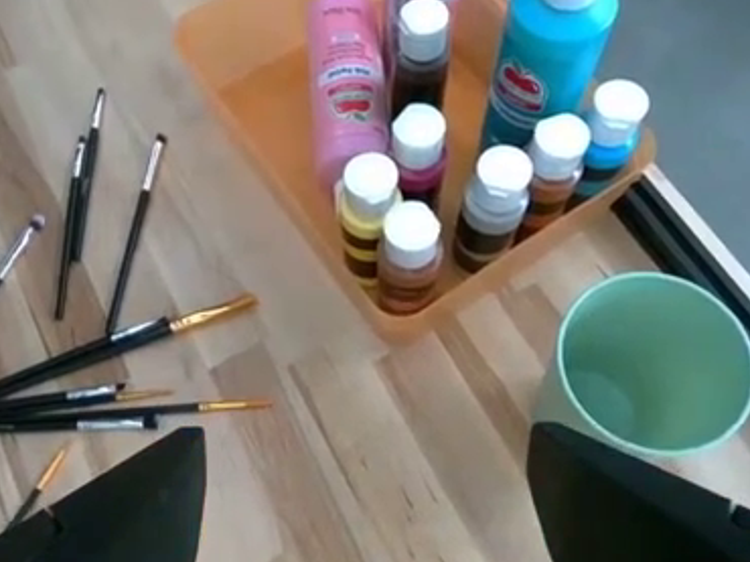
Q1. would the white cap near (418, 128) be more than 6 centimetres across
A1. No

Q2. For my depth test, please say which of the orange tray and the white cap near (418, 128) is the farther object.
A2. The orange tray

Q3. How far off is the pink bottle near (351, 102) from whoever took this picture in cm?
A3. About 40.4 centimetres

